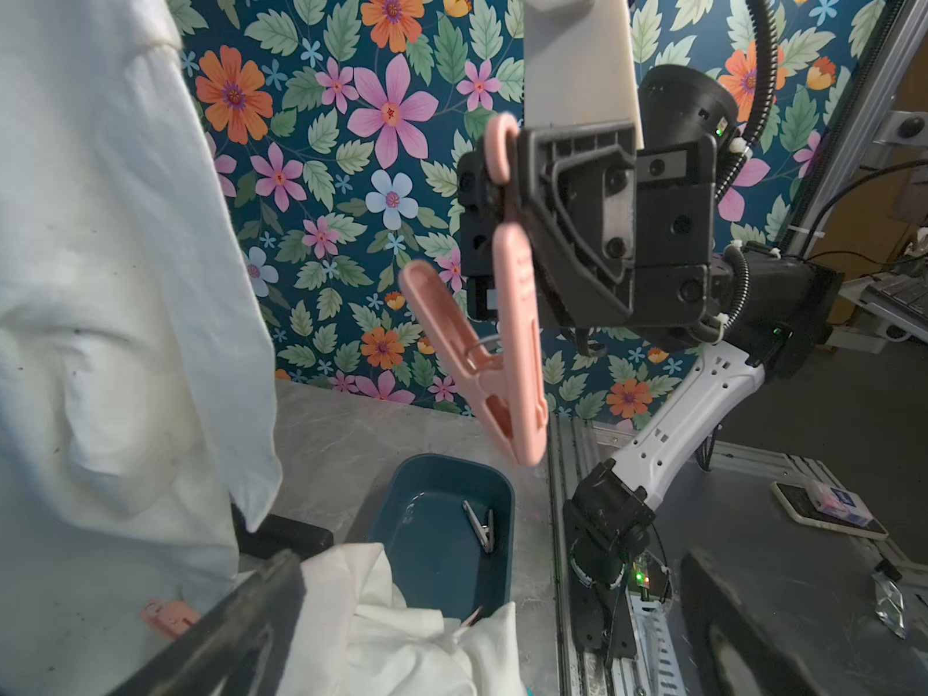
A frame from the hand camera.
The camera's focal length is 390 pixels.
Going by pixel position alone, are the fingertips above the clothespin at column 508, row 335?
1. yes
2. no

2

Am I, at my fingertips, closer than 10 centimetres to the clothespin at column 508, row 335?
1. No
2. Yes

2

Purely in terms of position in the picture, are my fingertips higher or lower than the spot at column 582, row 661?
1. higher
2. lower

1

